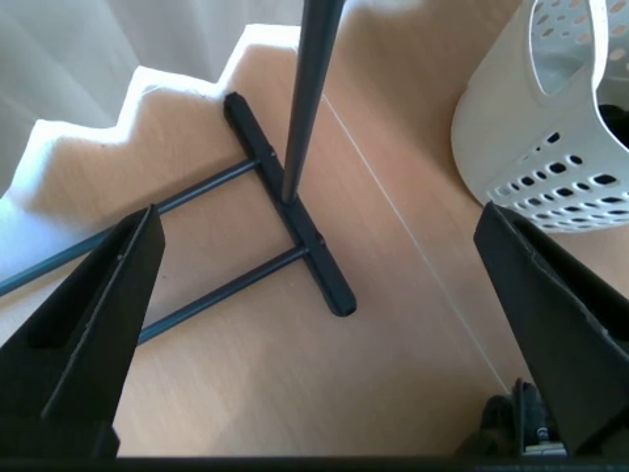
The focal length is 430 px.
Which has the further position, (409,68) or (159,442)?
(409,68)

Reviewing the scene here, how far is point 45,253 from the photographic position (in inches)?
25.10

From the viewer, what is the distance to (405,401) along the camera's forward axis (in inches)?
26.00

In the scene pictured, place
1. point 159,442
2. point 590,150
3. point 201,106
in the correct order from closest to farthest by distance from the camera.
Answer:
point 590,150
point 159,442
point 201,106

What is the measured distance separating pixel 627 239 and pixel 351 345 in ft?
1.673

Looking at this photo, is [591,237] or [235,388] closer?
[235,388]

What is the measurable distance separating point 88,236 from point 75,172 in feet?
0.359

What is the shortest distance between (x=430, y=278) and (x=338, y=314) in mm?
165

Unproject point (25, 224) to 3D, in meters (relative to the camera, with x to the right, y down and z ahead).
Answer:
(-0.453, -0.017, 0.642)

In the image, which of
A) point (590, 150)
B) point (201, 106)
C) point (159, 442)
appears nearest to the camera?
point (590, 150)

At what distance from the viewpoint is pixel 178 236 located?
2.186ft

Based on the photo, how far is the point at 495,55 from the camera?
55.5 centimetres

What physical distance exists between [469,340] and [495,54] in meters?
0.420

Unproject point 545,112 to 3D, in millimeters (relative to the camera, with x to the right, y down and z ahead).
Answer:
(242, -130, 458)

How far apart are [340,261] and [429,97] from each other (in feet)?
1.097

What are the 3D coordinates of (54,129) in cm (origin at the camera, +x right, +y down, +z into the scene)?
(-42.4, -17.4, 67.1)

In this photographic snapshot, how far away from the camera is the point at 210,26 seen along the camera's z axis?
1.887 ft

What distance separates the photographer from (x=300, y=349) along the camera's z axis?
65.7 cm

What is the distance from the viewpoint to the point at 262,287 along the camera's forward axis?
26.28 inches

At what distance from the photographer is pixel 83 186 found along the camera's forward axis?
66.3 cm

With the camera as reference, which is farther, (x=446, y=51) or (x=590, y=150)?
(x=446, y=51)

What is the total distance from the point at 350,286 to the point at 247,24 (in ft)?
1.515

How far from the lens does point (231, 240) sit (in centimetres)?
67.5
